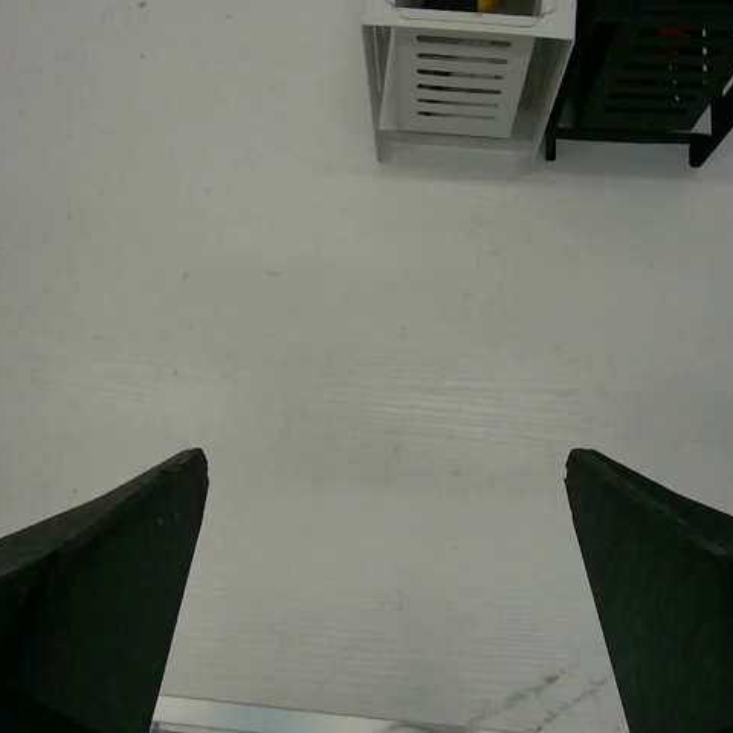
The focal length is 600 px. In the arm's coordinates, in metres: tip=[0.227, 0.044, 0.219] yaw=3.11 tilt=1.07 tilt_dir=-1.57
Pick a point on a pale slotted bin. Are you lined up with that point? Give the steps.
Pale slotted bin: at (464, 80)
Going straight down, the gripper lands at: (410, 493)
Error right in the image ≈ 0.038 m
Error up in the image ≈ 0.227 m
Image right, in the arm's axes = (cos(yaw), sin(yaw)) = (cos(3.11), sin(3.11)) = (-1.000, 0.032)
Image up, in the arm's axes = (-sin(yaw), cos(yaw)) = (-0.032, -1.000)
Move = error right × image right + error up × image up = 0.038 × (-1.000, 0.032) + 0.227 × (-0.032, -1.000) = (-0.045, -0.226) m
New position = tip + move = (0.227, 0.044) + (-0.045, -0.226) = (0.182, -0.182) m
Length of the move = √((-0.045)² + (-0.226)²) = 0.230 m
Lined up (within 0.02 m)? 0.230 ≥ 0.02, so no
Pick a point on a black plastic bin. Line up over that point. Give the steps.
Black plastic bin: at (654, 61)
Going straight down, the gripper lands at: (410, 493)
Error right in the image ≈ 0.139 m
Error up in the image ≈ 0.224 m
Image right, in the arm's axes = (cos(yaw), sin(yaw)) = (cos(3.11), sin(3.11)) = (-1.000, 0.032)
Image up, in the arm's axes = (-sin(yaw), cos(yaw)) = (-0.032, -1.000)
Move = error right × image right + error up × image up = 0.139 × (-1.000, 0.032) + 0.224 × (-0.032, -1.000) = (-0.146, -0.220) m
New position = tip + move = (0.227, 0.044) + (-0.146, -0.220) = (0.081, -0.176) m
Length of the move = √((-0.146)² + (-0.220)²) = 0.264 m
Lined up to begin with (within 0.02 m)? 0.264 ≥ 0.02, so no
